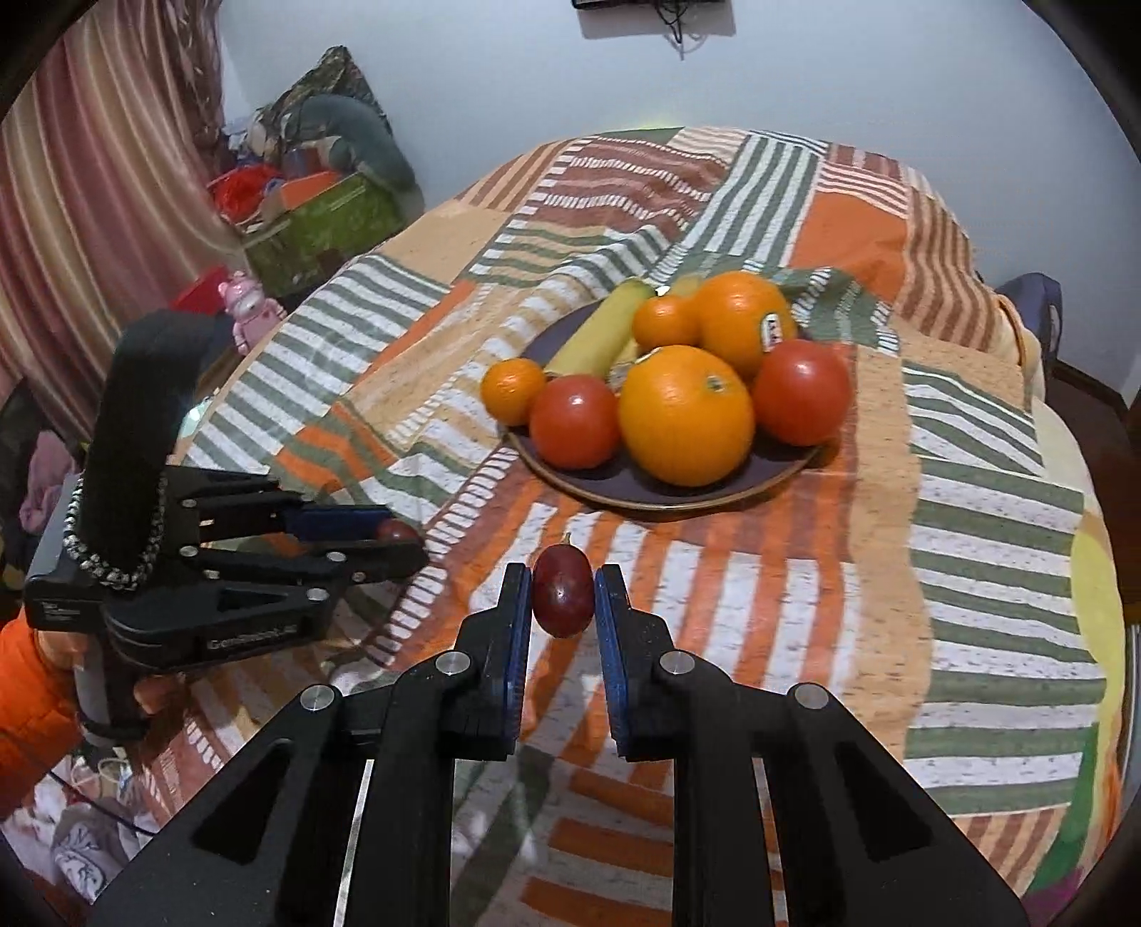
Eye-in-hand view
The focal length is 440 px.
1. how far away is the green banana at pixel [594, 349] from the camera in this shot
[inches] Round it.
approximately 10 inches
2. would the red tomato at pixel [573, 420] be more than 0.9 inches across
yes
